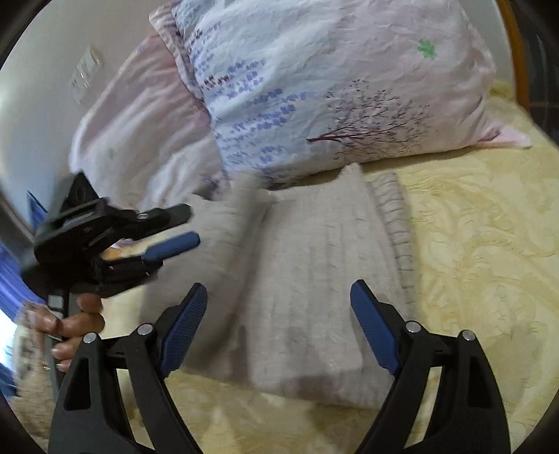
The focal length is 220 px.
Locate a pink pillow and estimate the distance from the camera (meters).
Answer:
(139, 122), 0.272 meters

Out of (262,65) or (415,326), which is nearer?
(415,326)

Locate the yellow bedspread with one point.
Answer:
(481, 244)

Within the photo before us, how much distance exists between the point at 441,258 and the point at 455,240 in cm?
2.3

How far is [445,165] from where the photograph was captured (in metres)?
0.182

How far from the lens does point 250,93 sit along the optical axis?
0.211 metres

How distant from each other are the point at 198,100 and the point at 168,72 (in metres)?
0.076

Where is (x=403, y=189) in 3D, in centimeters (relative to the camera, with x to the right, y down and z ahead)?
(13.0, -3.9, 19.7)

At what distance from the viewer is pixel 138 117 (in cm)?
26.7

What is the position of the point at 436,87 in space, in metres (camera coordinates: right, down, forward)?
(0.157, -0.139, 0.136)

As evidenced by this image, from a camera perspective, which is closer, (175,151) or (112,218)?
(112,218)

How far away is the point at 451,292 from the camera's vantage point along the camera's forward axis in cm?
11.6

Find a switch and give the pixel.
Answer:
[85, 73]

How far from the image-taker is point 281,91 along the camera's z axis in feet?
0.647

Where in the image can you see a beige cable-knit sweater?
[314,279]

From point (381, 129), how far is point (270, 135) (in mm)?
125

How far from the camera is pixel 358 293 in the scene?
0.336 feet

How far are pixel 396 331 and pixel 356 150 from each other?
19.9cm

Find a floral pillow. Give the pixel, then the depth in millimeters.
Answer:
[332,87], 177 millimeters

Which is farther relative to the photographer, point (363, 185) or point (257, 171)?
point (257, 171)

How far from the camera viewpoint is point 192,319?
0.297ft

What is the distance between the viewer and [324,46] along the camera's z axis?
152 mm
